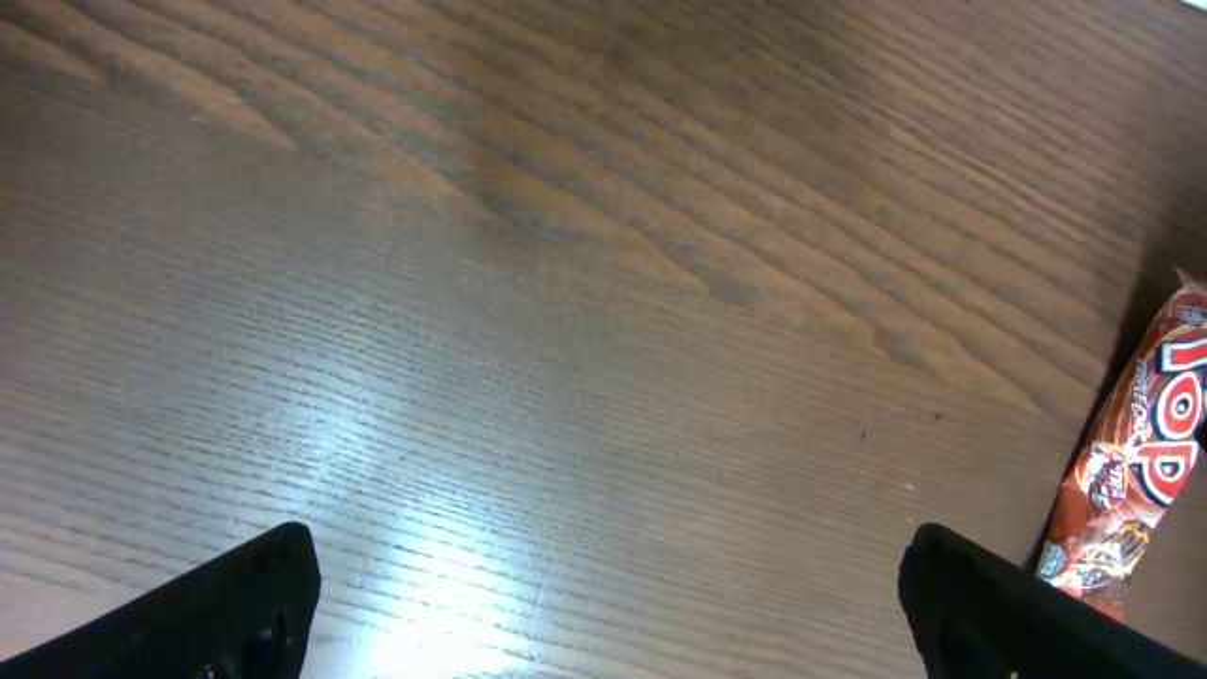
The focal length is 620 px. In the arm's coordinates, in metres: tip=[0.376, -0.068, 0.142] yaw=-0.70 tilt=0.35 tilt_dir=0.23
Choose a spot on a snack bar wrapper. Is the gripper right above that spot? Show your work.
Snack bar wrapper: at (1121, 487)
Where the gripper would land: (523, 360)
Error right in the image ≈ 0.278 m
Error up in the image ≈ -0.066 m
Image right, in the arm's axes = (cos(yaw), sin(yaw)) = (cos(-0.70), sin(-0.70)) = (0.765, -0.644)
Image up, in the arm's axes = (-sin(yaw), cos(yaw)) = (0.644, 0.765)
Move = error right × image right + error up × image up = 0.278 × (0.765, -0.644) + (-0.066) × (0.644, 0.765) = (0.170, -0.230) m
Target = tip + move = (0.376, -0.068) + (0.170, -0.230) = (0.546, -0.298) m
Distance to move = √(0.170² + (-0.230)²) = 0.286 m
Lined up (within 0.02 m)? 0.286 ≥ 0.02, so no
